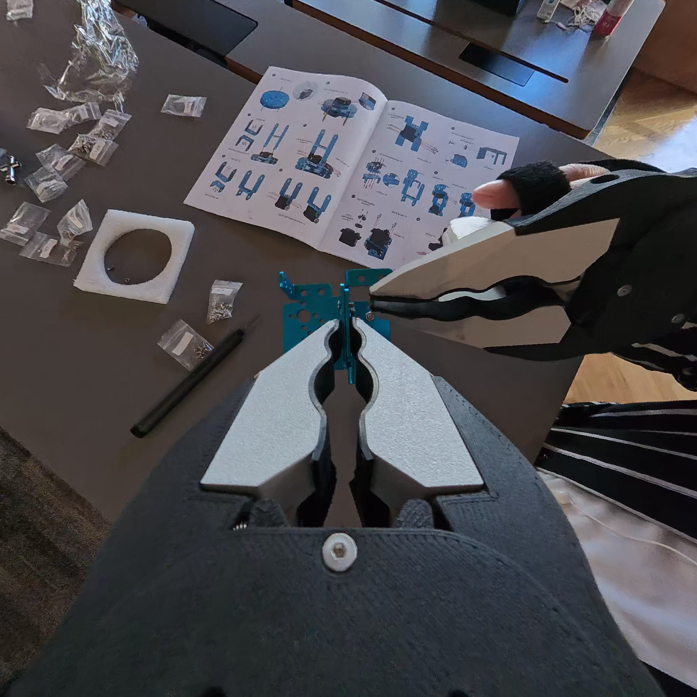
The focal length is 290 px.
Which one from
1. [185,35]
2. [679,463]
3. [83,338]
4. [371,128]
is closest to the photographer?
[679,463]

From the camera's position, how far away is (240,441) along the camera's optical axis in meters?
0.074

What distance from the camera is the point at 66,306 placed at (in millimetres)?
371

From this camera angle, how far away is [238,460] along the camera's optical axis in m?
0.070

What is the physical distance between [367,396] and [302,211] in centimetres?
36.0

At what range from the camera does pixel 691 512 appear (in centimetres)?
20.5

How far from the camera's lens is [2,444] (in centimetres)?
131.5

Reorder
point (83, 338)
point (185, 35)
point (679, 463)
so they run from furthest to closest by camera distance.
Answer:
1. point (185, 35)
2. point (83, 338)
3. point (679, 463)

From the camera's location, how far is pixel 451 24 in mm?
1074

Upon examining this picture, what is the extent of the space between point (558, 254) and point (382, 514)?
0.290 m

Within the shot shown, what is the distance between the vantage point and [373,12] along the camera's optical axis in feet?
3.585

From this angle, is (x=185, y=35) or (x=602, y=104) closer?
(x=185, y=35)

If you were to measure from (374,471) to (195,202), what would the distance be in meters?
0.469

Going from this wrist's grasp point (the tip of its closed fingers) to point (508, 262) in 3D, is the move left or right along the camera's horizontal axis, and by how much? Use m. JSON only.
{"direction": "right", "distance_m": 0.069}

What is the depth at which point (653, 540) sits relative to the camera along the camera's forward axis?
8.31 inches

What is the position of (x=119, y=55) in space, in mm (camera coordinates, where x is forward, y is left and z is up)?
(474, 370, 474)

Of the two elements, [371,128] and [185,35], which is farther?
[185,35]

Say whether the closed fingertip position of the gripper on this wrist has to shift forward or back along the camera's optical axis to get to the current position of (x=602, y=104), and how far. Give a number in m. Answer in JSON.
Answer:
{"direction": "forward", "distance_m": 0.828}

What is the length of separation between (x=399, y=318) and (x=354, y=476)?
23.5 cm

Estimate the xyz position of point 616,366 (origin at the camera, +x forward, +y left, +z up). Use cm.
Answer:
(142.7, -130.8, -8.6)

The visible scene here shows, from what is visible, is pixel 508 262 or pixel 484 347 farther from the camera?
pixel 484 347

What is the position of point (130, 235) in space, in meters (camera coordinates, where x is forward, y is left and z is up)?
(0.397, 0.297, 0.153)

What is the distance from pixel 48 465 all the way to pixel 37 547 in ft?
4.860

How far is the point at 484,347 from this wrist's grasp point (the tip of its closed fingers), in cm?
7.4

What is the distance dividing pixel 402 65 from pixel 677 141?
2.395 metres

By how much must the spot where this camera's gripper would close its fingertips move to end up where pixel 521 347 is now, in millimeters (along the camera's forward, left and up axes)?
(4, -93, -14)

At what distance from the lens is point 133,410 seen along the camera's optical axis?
0.339 metres
